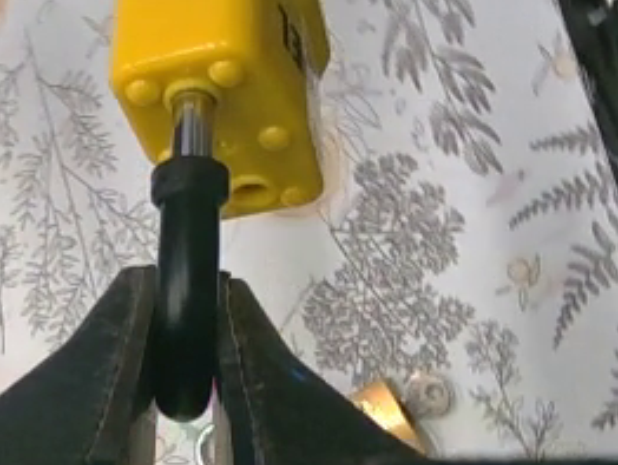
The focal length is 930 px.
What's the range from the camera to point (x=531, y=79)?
0.334 m.

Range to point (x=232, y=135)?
0.140 m.

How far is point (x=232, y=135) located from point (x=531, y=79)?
0.218 m.

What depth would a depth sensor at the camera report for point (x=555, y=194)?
0.330 m.

